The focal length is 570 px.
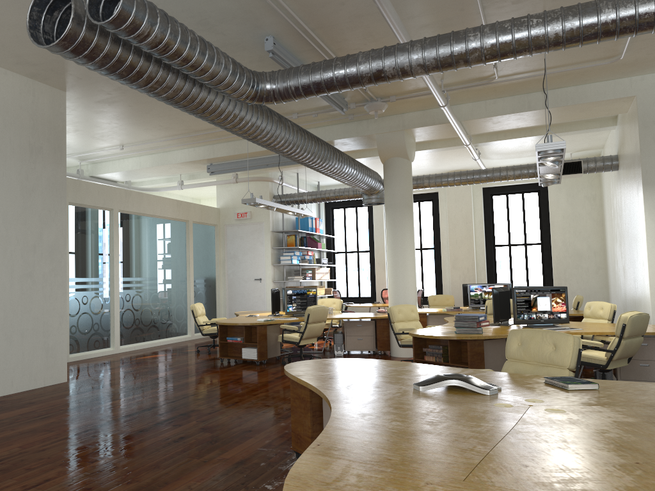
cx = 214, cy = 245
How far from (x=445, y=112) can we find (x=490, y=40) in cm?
404

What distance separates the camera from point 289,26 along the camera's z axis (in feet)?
21.9

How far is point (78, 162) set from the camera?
13931mm

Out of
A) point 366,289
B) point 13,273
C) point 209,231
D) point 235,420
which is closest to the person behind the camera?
point 235,420

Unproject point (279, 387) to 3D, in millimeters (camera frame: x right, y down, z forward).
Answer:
(889, 1936, 7752)

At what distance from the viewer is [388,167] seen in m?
10.7

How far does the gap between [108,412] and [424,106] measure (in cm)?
738

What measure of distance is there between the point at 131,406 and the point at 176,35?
4.21 metres

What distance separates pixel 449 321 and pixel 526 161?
807 centimetres

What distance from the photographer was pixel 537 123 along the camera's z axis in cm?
1001

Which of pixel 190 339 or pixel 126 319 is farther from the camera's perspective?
pixel 190 339

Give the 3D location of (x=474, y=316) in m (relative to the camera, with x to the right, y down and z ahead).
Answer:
(3.25, 0.89, 7.10)

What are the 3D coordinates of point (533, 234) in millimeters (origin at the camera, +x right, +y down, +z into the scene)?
(12416, -435, 22036)

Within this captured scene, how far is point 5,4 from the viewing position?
6.01 metres

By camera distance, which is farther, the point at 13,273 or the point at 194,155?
the point at 194,155

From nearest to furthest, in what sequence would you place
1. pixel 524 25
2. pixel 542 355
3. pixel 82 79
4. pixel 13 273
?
pixel 542 355, pixel 524 25, pixel 13 273, pixel 82 79

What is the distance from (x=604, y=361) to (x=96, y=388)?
20.8ft

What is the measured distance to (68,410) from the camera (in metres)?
6.59

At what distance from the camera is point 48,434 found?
18.2 feet

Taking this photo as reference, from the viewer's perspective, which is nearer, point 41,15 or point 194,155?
point 41,15

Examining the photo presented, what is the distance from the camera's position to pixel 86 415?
20.7 feet

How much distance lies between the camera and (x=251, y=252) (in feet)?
50.5

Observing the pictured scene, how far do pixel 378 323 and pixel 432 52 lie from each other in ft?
21.5
